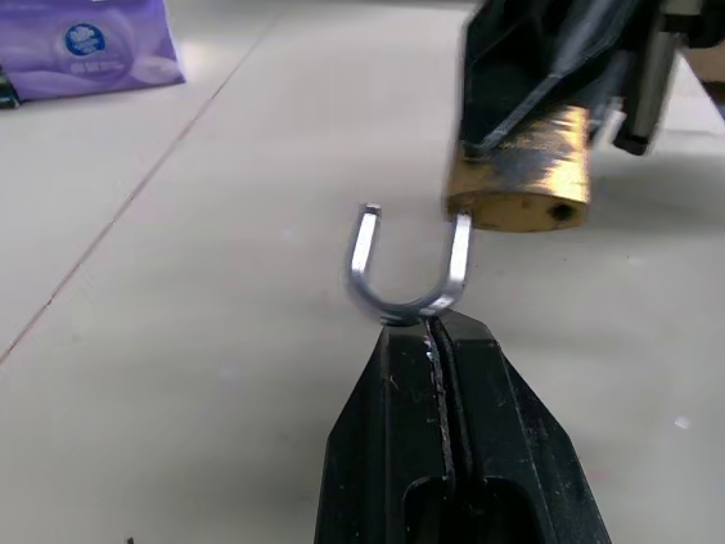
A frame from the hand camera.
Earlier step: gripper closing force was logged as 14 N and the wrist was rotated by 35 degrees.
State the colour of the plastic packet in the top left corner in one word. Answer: Purple
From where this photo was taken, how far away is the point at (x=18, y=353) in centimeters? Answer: roughly 21.7 cm
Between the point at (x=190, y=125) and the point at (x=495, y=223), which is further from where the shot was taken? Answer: the point at (x=190, y=125)
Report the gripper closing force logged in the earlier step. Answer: 14 N
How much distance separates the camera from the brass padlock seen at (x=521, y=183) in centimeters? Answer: roughly 7.9 cm
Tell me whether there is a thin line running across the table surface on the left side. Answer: Yes, there is.
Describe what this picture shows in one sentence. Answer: Black gripper jaws hold a U-shaped metal shackle over a pale tabletop, next to a brass lock body held by another black gripper, with a purple packet in the far corner.
